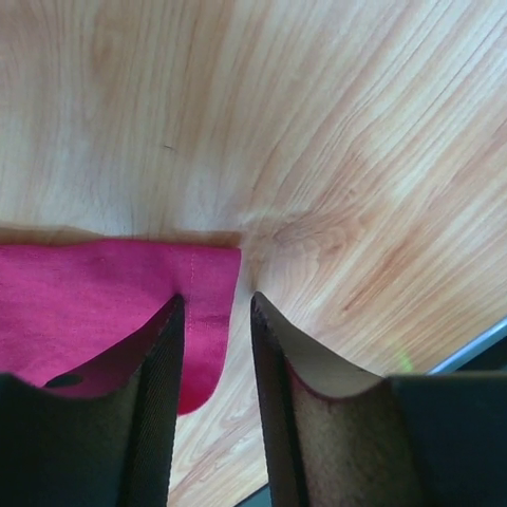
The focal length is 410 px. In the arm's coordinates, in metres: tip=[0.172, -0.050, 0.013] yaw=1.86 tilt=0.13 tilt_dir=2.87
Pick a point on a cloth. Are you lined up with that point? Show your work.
Cloth: at (29, 312)
Spot straight below the gripper: (217, 307)
Error right in the picture ≈ -0.065 m
Error up in the picture ≈ 0.005 m
Picture right, in the arm's axes = (cos(yaw), sin(yaw)) = (cos(1.86), sin(1.86)) = (-0.285, 0.958)
Picture up, in the arm's axes = (-sin(yaw), cos(yaw)) = (-0.958, -0.285)
Move = error right * picture right + error up * picture up = -0.065 * (-0.285, 0.958) + 0.005 * (-0.958, -0.285) = (0.014, -0.064) m
Goal = tip + move = (0.172, -0.050) + (0.014, -0.064) = (0.186, -0.114) m
Distance to move = sqrt(0.014^2 + (-0.064)^2) = 0.066 m
Lined up (within 0.02 m)? 0.066 >= 0.02, so no
